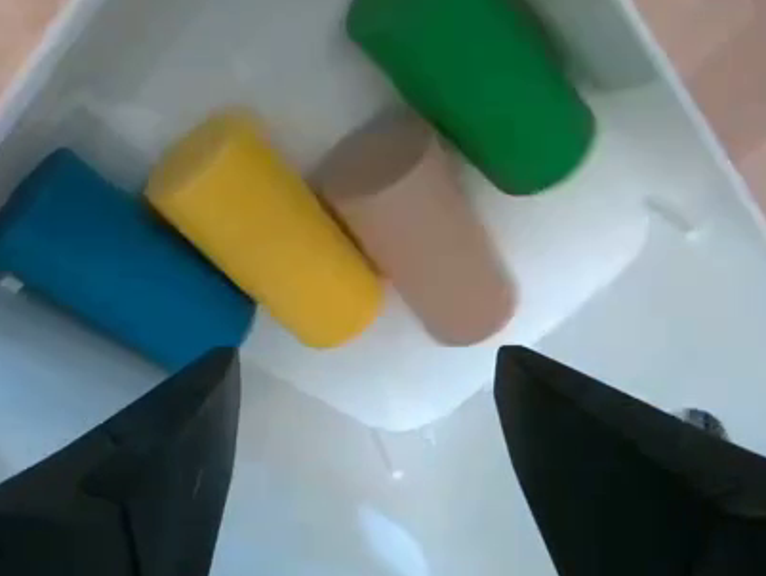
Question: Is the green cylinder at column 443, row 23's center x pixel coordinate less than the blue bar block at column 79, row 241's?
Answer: no

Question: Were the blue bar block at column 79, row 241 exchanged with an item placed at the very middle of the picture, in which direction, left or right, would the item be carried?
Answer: left

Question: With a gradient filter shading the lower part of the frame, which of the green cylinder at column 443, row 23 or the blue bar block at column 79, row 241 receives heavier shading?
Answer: the blue bar block

